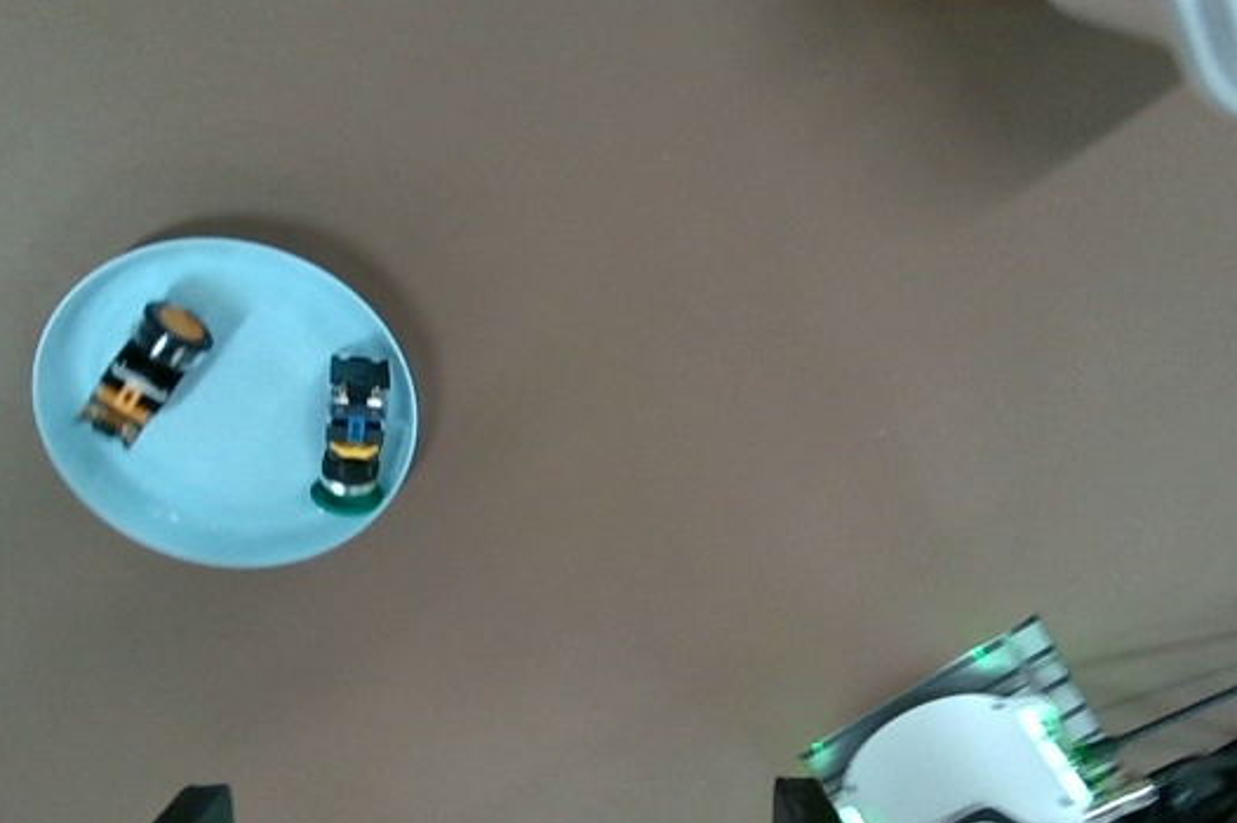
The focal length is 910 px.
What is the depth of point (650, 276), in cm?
47.0
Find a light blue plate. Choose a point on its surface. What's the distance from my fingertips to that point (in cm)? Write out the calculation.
Where the fingertips would meet: at (509, 796), depth ≈ 16.4 cm
Light blue plate: at (212, 487), depth ≈ 49.4 cm
Forward = object depth − fingertip depth = 49.4 − 16.4 = 33.0 cm
Right of the fingertips ≈ -18.2 cm
Down from the fingertips ≈ -4.3 cm
Straight-line distance = √(forward² + right² + down²) = √(33.0² + (-18.2)² + (-4.3)²) = 37.9 cm
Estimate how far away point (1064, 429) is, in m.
0.556
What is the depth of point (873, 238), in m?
0.477
